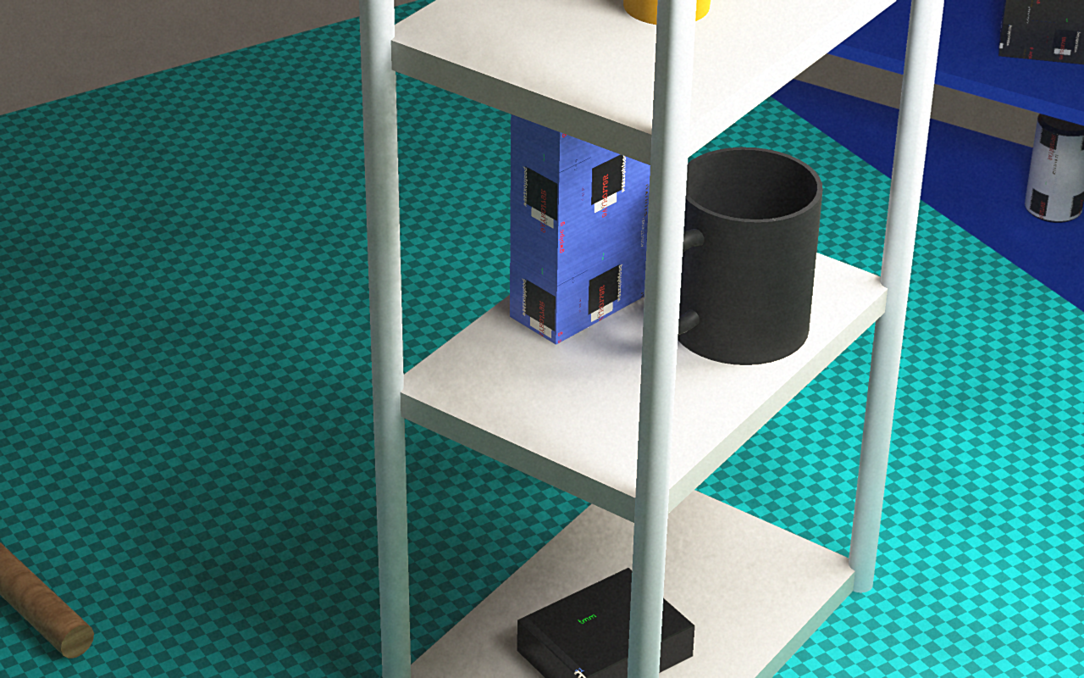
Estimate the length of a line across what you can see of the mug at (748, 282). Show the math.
Actual size ≈ 12.9 cm
Endpoints: (744, 364), (756, 147)
Apparent size = √((756 − 744)² + (364 − 147)²) = 217 px
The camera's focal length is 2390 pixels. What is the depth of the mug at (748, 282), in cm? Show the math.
Depth = focal length × actual size / apparent size = 2390 × 12.9 / 217 = 142.1 cm
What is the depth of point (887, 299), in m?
1.474
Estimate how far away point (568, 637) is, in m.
1.501
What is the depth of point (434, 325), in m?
1.862
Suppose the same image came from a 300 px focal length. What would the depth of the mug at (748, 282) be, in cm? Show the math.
Depth = focal length × actual size / apparent size = 300 × 12.9 / 217 = 17.8 cm
